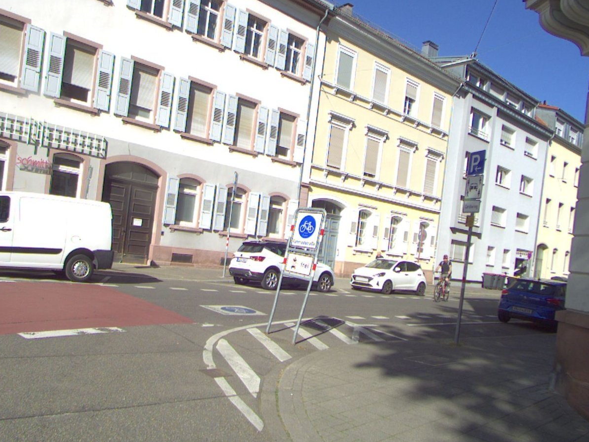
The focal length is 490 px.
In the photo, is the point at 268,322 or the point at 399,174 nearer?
the point at 268,322

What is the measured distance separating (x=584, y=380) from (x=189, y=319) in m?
5.81

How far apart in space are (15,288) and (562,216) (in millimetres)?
44811

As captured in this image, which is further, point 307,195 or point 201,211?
point 307,195

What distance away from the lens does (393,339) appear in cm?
975

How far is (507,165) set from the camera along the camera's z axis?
3651cm

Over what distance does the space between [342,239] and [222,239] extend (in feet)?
24.6

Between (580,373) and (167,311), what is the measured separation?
254 inches

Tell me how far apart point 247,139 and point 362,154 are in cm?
744

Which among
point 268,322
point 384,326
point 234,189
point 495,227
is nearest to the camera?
point 268,322

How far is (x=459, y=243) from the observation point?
33181 mm

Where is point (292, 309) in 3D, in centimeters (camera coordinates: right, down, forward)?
(-8, 206, 1166)

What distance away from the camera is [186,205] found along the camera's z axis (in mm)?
19299

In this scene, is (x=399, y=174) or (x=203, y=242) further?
(x=399, y=174)

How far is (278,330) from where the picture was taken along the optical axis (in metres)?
8.71

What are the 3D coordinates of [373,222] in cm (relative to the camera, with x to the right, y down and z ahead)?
(421, 12, 2689)

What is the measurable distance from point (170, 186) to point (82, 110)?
13.4 feet

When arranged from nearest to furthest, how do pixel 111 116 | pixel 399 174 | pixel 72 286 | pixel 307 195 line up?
1. pixel 72 286
2. pixel 111 116
3. pixel 307 195
4. pixel 399 174

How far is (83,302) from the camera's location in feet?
27.4

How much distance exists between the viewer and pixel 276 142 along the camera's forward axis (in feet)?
72.5

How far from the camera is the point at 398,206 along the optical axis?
28.3m

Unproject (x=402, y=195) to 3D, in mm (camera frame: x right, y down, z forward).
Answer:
(6114, -1372, 28593)

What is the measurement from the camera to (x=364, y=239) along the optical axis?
2699cm
